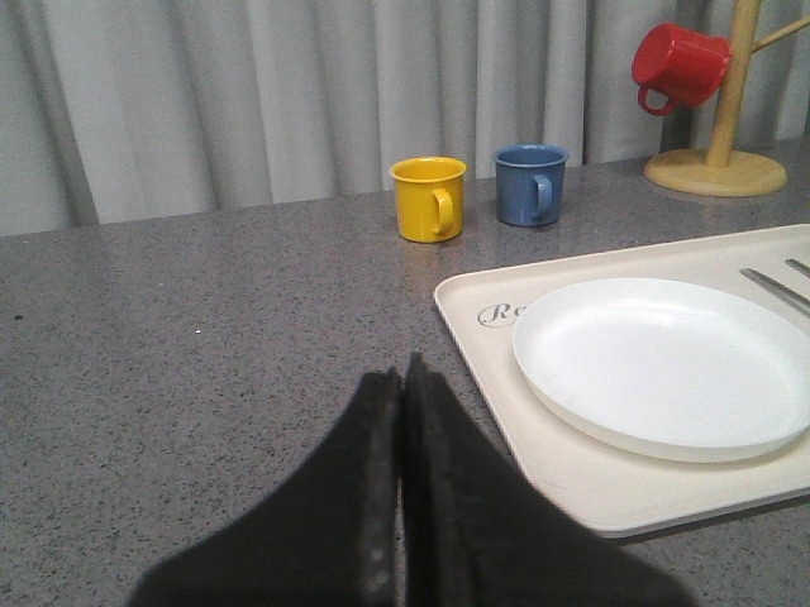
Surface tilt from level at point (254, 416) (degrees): 0
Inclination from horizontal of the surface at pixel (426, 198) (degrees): 85
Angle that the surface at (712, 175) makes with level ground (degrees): 3
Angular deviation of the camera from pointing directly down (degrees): 61
